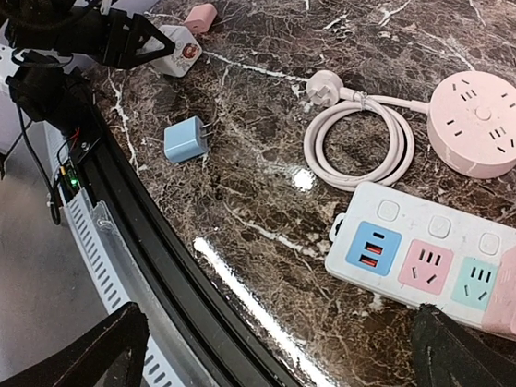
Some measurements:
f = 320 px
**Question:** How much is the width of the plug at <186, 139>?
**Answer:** 4.9 centimeters

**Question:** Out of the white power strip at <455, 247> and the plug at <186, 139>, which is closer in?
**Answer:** The white power strip

